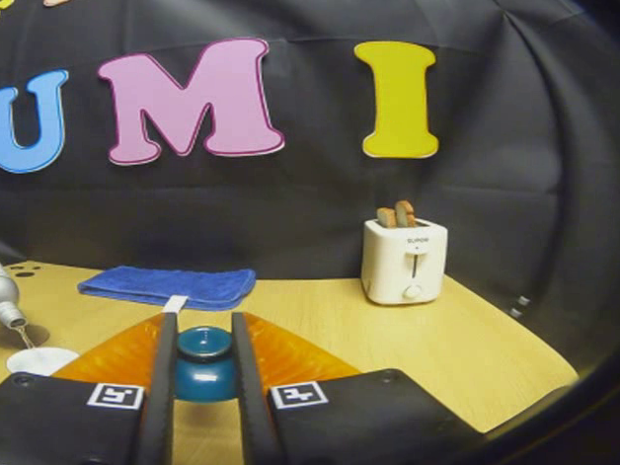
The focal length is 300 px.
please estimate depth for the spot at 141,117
I'd estimate 48.2 centimeters.
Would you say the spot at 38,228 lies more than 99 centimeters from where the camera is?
No.
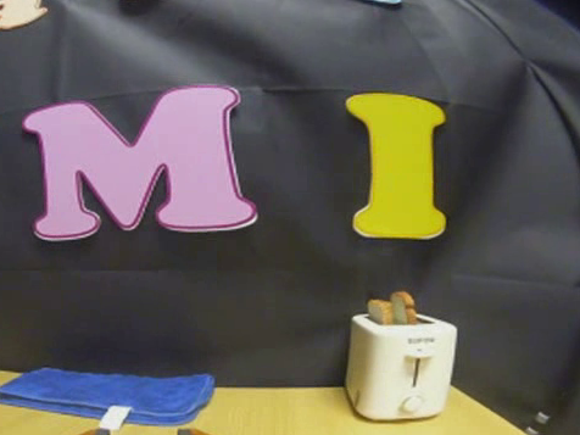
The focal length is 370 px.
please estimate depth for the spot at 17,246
I'd estimate 50.9 centimeters.
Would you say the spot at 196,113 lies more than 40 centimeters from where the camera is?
Yes.
